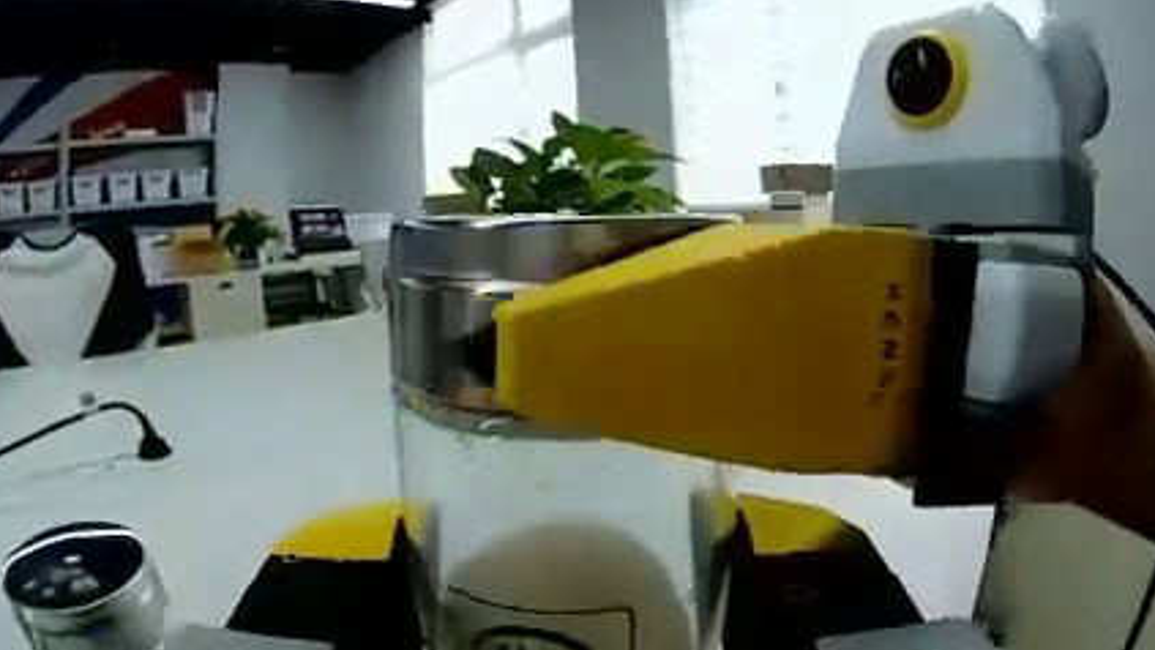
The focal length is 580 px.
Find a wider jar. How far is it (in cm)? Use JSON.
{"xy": [572, 550], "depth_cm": 7.2}
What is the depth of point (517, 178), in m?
0.916
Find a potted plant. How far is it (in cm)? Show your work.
Location: (585, 173)
Opposite edges: (468, 163), (659, 163)
Size in pixels = 659 - 468 = 191 px
Physical size ≈ 31.8 cm
Depth = focal length × physical size / size in pixels = 580 × 31.8 / 191 = 96.6 cm
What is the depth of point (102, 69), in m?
3.565
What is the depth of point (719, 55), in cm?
251.2
